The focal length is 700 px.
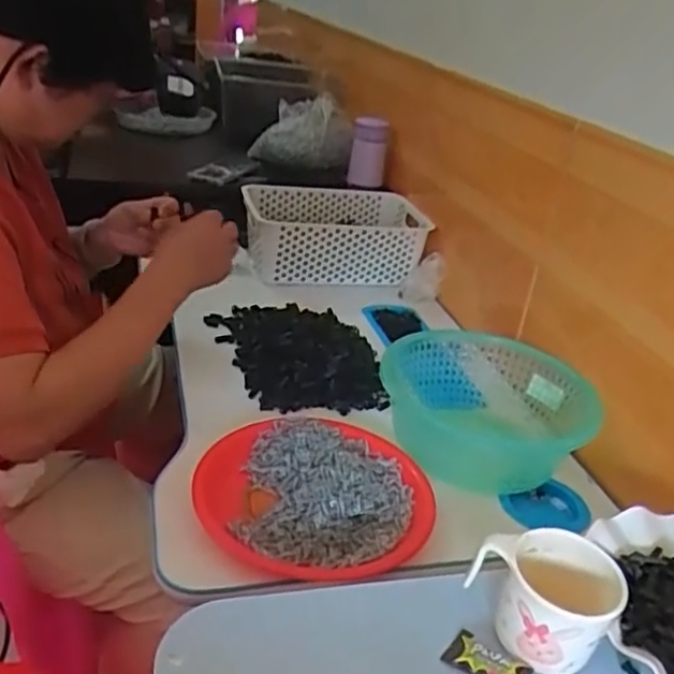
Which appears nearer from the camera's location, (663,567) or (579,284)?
(663,567)

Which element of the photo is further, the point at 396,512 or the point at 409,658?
the point at 396,512

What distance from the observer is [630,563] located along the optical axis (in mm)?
554

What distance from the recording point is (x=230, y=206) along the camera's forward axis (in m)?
1.374

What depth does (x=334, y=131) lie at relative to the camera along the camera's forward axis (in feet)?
4.723

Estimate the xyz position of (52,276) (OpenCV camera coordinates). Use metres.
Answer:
(-0.353, -0.075, 0.873)

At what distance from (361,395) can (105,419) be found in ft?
1.695

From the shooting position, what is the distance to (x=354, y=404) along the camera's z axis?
87.9 cm

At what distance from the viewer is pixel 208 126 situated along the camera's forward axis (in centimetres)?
171.8

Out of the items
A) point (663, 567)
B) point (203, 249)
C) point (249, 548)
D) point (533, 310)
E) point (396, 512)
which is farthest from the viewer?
point (533, 310)

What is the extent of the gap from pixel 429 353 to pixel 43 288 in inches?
18.87

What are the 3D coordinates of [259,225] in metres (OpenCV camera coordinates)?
(-0.127, -0.181, 1.145)

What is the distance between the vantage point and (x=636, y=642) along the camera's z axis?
491 mm

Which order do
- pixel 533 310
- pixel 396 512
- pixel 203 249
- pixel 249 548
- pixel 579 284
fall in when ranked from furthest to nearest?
pixel 533 310 → pixel 579 284 → pixel 203 249 → pixel 396 512 → pixel 249 548

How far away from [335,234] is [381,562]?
0.652m

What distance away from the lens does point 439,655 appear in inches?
18.98

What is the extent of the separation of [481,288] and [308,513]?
0.554 meters

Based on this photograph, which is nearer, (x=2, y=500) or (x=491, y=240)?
(x=2, y=500)

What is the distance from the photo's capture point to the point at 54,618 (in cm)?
91.1

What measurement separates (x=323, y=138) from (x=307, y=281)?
1.107ft

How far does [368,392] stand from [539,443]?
25.0 centimetres

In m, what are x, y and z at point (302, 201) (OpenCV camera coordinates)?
(-0.065, -0.254, 1.317)

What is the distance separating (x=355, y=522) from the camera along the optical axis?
0.666 metres
